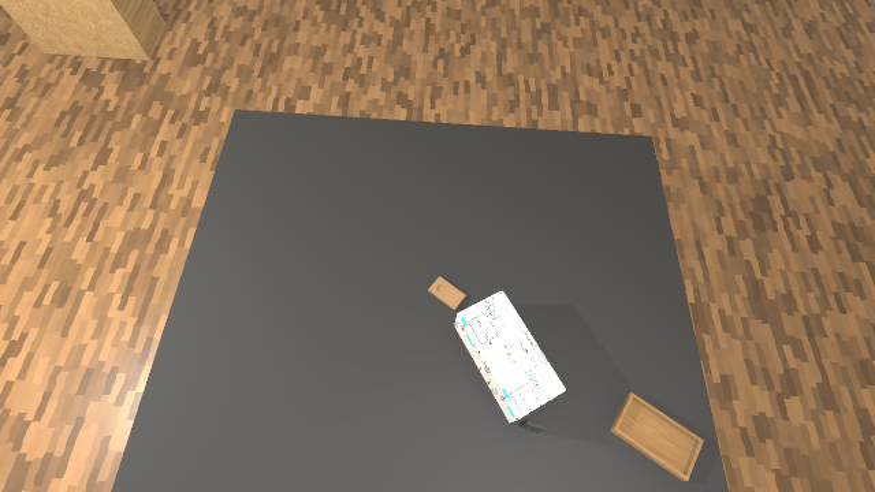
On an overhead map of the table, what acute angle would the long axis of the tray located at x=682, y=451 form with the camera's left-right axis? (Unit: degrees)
35°.
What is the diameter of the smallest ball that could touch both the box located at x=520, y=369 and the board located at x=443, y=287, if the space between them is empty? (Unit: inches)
1.1 in.
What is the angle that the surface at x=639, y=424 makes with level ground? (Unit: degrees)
0°.
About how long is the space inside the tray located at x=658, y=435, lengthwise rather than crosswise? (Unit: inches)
5.4 in.
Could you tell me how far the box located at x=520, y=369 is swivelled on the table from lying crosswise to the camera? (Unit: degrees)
61°.
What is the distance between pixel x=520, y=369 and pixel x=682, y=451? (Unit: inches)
14.0 in.
